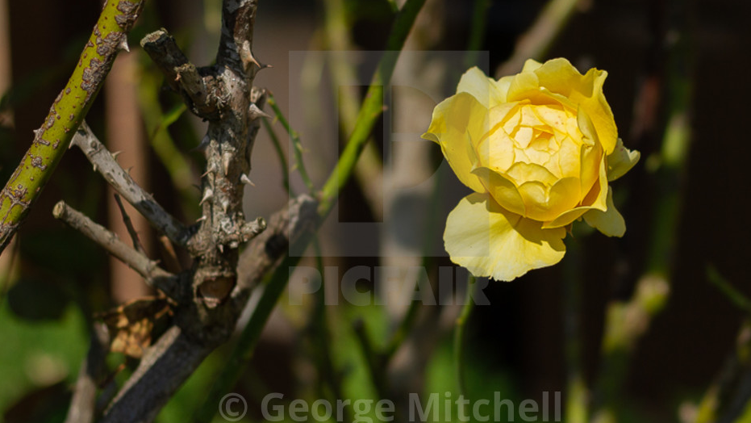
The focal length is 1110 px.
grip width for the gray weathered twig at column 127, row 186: 0.007m.
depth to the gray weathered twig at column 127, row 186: 0.409m.
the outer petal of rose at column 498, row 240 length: 0.041m.
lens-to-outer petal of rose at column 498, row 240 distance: 0.385m.
